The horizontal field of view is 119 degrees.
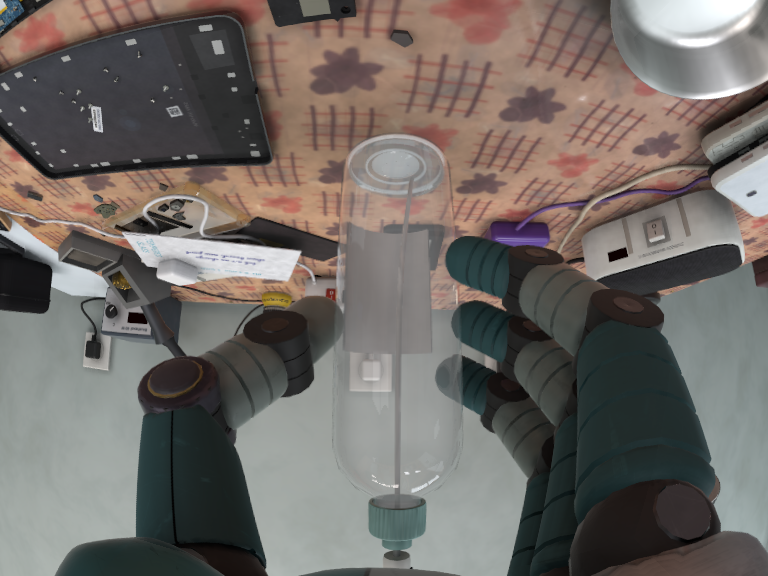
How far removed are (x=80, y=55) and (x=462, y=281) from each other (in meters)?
0.237

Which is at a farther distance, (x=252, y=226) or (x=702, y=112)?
(x=252, y=226)

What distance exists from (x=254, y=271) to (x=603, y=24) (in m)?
0.415

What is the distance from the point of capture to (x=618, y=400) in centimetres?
6.9

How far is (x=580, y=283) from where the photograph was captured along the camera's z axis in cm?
12.4

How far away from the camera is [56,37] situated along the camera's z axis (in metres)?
0.103

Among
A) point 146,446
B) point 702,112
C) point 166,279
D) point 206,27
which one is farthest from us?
point 166,279

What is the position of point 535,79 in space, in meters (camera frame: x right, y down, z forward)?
(0.080, -0.110, 0.162)

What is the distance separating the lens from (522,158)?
0.771 ft

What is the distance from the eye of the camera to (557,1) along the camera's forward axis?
0.371ft

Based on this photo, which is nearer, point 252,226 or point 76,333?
point 252,226

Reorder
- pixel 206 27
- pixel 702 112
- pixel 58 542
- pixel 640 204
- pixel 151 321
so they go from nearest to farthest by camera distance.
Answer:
pixel 206 27, pixel 702 112, pixel 640 204, pixel 151 321, pixel 58 542

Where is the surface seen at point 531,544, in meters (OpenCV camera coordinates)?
(0.053, 0.092, 0.103)

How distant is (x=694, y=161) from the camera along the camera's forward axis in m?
0.203

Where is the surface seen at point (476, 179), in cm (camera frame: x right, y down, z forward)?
(7.0, -8.2, 26.6)

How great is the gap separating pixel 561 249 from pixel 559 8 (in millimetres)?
309

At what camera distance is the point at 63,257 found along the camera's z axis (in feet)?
1.172

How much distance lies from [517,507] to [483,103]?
79.4 cm

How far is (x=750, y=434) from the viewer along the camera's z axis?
2.475 ft

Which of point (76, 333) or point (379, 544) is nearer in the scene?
point (379, 544)

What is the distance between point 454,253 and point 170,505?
15.3 centimetres

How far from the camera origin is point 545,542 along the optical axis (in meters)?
0.077
